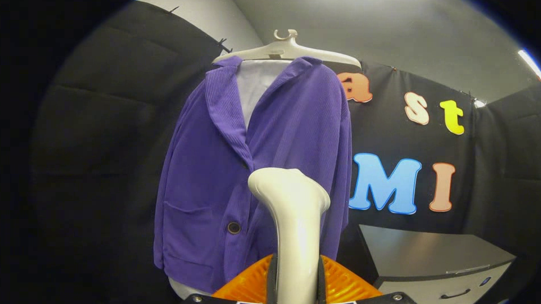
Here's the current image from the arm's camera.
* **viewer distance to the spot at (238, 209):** 26.9 cm
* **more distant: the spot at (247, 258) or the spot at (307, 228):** the spot at (247, 258)
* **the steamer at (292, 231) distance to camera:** 12.2 cm
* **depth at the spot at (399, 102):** 79.3 cm
